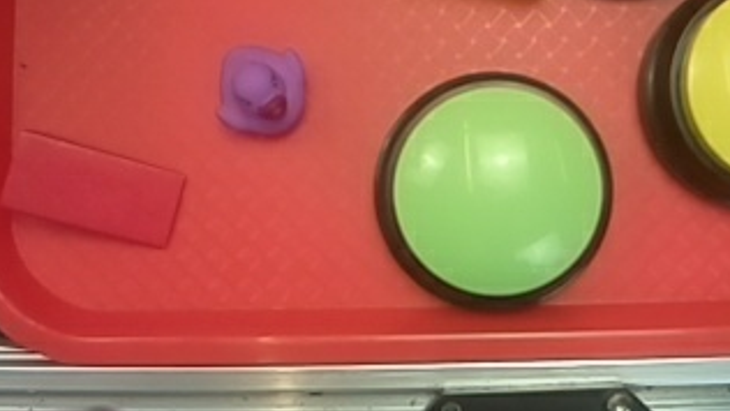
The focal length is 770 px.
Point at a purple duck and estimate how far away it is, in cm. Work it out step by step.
Position in the image: (262, 91)
Edge pixels: (260, 134), (266, 49)
Size in the image = sqrt((266 - 260)^2 + (134 - 49)^2) = 85 px
Real size: about 3.1 cm
Depth = focal length * real size / size in the image = 770 * 3.1 / 85 = 28.1 cm
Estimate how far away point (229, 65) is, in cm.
27.2
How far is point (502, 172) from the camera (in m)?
0.25
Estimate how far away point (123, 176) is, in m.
0.28
